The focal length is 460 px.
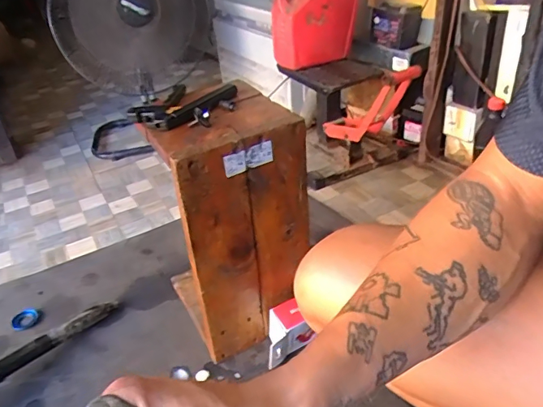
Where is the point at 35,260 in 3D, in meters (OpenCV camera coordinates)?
(-0.571, 0.139, 1.068)

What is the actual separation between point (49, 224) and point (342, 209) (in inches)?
30.34

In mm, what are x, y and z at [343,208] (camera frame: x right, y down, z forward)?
(181, 13, 1178)

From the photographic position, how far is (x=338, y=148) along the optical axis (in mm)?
1371

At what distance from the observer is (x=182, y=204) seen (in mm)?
588

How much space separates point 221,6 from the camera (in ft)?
5.599

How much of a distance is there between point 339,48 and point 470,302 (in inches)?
41.08

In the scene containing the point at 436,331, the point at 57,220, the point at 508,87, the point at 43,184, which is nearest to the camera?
the point at 436,331

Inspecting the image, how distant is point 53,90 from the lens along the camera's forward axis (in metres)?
2.059

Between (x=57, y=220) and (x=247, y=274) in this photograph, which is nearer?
(x=247, y=274)

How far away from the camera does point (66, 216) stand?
1.203 m

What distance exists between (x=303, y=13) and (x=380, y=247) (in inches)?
34.72

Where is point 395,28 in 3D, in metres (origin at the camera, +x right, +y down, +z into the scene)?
(0.333, -0.472, 1.266)

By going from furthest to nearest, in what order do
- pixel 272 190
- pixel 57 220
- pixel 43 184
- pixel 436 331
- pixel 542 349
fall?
pixel 43 184 → pixel 57 220 → pixel 272 190 → pixel 542 349 → pixel 436 331

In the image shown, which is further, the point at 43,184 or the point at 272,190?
the point at 43,184

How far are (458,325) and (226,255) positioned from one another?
0.406m

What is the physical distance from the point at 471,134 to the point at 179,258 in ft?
2.650

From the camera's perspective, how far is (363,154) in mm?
1298

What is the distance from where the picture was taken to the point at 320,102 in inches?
55.77

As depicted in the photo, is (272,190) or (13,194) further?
(13,194)

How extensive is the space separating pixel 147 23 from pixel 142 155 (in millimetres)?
405

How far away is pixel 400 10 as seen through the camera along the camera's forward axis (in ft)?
3.931

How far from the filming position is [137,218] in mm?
1205
